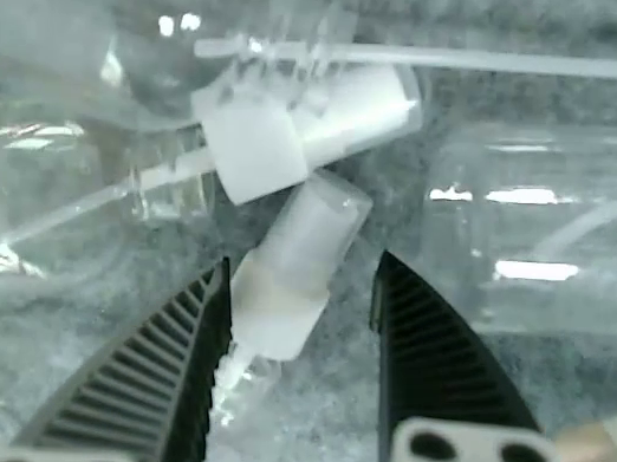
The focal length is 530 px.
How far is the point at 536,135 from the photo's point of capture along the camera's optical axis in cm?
12.5

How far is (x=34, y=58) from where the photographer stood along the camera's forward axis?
0.372 feet

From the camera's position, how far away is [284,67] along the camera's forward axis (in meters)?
0.111

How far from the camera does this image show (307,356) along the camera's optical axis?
0.153m

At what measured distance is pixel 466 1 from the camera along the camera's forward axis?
0.370 ft

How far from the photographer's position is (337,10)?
0.366 feet

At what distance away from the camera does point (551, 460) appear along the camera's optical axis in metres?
0.074

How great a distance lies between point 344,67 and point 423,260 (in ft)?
0.180

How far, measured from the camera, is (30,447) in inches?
3.00

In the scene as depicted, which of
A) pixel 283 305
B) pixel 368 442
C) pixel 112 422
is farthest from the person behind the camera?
pixel 368 442

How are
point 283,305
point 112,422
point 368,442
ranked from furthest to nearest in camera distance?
point 368,442
point 283,305
point 112,422

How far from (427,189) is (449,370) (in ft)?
0.163

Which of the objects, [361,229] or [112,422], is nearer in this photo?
[112,422]

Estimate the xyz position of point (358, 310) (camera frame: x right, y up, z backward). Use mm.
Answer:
(14, -22, -147)

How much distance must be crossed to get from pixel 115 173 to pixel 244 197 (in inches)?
1.38

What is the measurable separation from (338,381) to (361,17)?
100mm

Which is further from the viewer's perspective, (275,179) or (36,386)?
(36,386)

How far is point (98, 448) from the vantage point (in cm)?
7.8

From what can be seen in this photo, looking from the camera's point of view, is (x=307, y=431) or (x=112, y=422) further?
(x=307, y=431)

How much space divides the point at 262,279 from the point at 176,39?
56 mm

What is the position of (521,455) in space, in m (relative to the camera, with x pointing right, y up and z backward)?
(0.030, -0.031, -0.076)

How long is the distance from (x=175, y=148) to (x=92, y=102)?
2.1 centimetres

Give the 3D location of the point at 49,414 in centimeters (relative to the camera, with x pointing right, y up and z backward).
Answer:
(-4.1, -2.9, -8.4)
